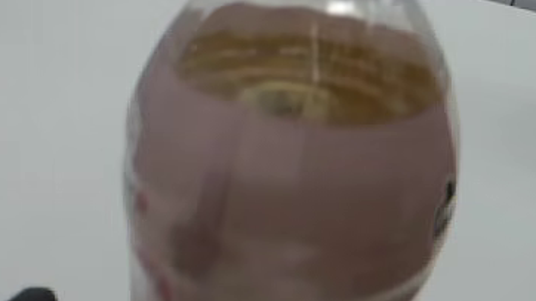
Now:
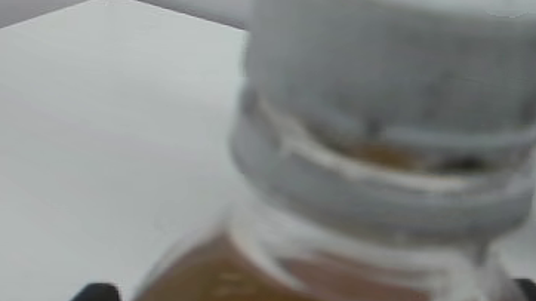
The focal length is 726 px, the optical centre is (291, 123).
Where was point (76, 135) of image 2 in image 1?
[139, 36]
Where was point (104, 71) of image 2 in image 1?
out of view
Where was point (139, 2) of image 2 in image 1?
out of view
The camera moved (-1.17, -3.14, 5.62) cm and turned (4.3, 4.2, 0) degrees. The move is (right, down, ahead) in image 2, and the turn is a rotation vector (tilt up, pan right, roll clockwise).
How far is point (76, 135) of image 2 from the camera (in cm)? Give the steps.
In image 1: (139, 36)
Lens distortion: small
Corrected for the turn = (139, 36) rotated by (-4.3, -4.2, 0) degrees = (84, 90)
Parallax in y = 90 - 135 = -45 px
Pixels from centre = 90 - 123 = -33 px
Depth = (focal length * move down - pixels from centre * move ahead) / parallax = (726 * (-3.14) - (-33) * 5.62) / (-45) = (-2279.64 - (-185.46)) / (-45) = -2094.18 / (-45) = 46.5 cm
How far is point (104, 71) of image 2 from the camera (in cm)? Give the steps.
In image 1: out of view, so can't triangulate
Estimated depth ~ 55.8 cm
